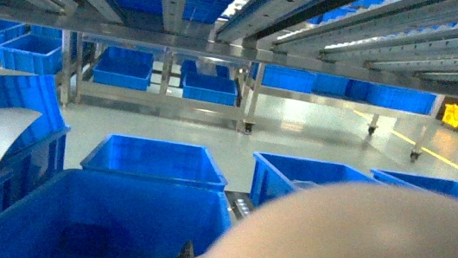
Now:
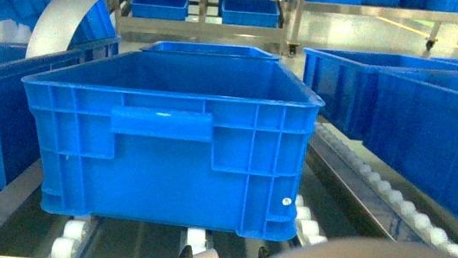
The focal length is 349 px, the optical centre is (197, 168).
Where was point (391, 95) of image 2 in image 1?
hidden
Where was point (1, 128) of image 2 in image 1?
out of view
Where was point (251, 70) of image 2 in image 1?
[195, 199]
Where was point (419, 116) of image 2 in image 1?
out of view
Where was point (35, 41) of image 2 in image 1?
out of view
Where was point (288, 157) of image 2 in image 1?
out of view
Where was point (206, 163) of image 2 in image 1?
out of view
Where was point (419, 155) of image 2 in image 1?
out of view
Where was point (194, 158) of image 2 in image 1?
out of view
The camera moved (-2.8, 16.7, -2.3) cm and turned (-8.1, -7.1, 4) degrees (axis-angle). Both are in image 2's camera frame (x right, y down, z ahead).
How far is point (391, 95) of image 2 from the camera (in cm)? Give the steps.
In image 1: hidden, so can't triangulate
Estimated depth ≈ 68.5 cm
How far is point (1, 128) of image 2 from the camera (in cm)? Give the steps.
In image 1: out of view, so can't triangulate
Estimated depth ≈ 41.9 cm
